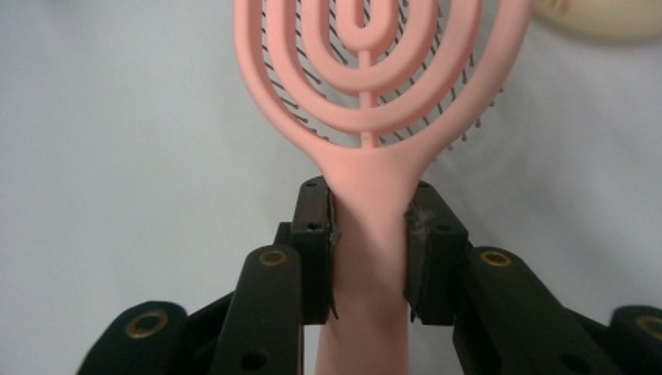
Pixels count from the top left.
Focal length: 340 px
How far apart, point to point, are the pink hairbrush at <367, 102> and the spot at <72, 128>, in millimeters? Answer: 185
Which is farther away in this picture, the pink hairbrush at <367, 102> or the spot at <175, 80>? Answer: spot at <175, 80>
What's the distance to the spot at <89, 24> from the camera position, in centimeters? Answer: 19.7
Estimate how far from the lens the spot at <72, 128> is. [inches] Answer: 7.2
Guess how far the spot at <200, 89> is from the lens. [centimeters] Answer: 17.3
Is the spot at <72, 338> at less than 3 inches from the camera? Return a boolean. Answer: false
